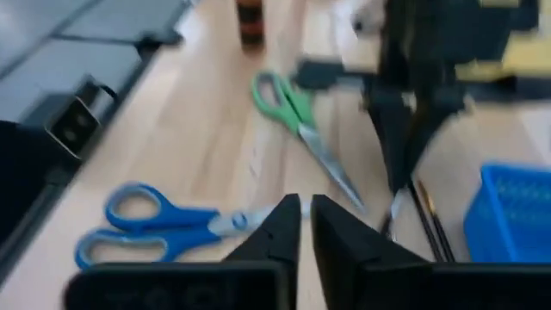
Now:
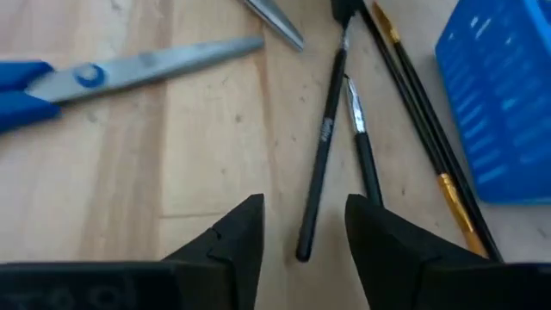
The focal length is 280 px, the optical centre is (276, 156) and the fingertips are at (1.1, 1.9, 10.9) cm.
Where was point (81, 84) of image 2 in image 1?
[234, 226]
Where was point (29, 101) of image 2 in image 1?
[209, 234]
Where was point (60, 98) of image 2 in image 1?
[223, 234]
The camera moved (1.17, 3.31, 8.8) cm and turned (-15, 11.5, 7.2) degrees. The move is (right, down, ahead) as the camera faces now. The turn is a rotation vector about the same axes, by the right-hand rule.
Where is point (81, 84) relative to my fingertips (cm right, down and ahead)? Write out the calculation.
Match in image 1: (234, 226)
Lens distortion: small
With the camera's turn undone = (234, 226) rotated by (15, -11.5, -7.2) degrees = (181, 161)
Parallax in x = 181 − 81 = 100 px
Pixels from centre = 181 − 276 = -95 px
Depth = (focal length × move right − pixels from centre × move ahead) ÷ parallax = (280 × 1.17 − (-95) × 8.8) ÷ 100 = (327.6 − (-836)) ÷ 100 = 1163.6 ÷ 100 = 11.6 cm
Right of the camera = (x − centre x) × depth ÷ focal length = (81 − 276) × 11.6 ÷ 280 = -8.1 cm
Down from the camera = (y − centre y) × depth ÷ focal length = (84 − 156) × 11.6 ÷ 280 = -3.0 cm
Offset = (right, down, depth) − fingertips = (-8.1, -3.0, 11.6) − (1.1, 1.9, 10.9) = (-9.2, -4.9, 0.7) cm
Between the fingers? no
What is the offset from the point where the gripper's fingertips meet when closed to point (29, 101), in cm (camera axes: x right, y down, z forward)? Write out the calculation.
Match in image 1: (209, 234)
Lens distortion: small
With the camera's turn undone = (209, 234) rotated by (15, -11.5, -7.2) degrees = (156, 173)
Parallax in x = 156 − 29 = 127 px
Pixels from centre = 156 − 276 = -120 px
Depth = (focal length × move right − pixels from centre × move ahead) ÷ parallax = (280 × 1.17 − (-120) × 8.8) ÷ 127 = (327.6 − (-1056)) ÷ 127 = 1383.6 ÷ 127 = 10.9 cm
Right of the camera = (x − centre x) × depth ÷ focal length = (29 − 276) × 10.9 ÷ 280 = -9.6 cm
Down from the camera = (y − centre y) × depth ÷ focal length = (101 − 156) × 10.9 ÷ 280 = -2.1 cm
Offset = (right, down, depth) − fingertips = (-9.6, -2.1, 10.9) − (1.1, 1.9, 10.9) = (-10.7, -4.0, 0.0) cm
Between the fingers? no
